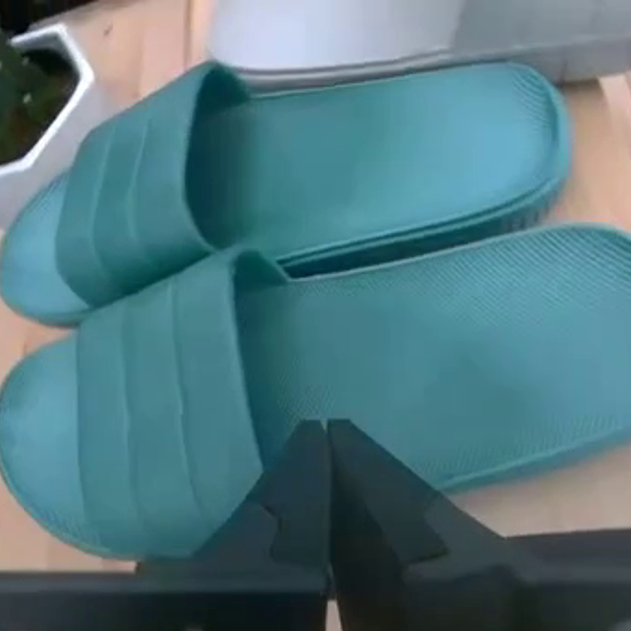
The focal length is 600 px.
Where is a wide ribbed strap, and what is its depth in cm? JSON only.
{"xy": [171, 465], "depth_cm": 19.5}
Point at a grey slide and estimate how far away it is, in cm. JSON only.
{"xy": [295, 43], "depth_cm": 28.7}
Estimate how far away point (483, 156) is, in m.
0.234
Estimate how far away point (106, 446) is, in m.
0.210
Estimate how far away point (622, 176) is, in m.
0.242
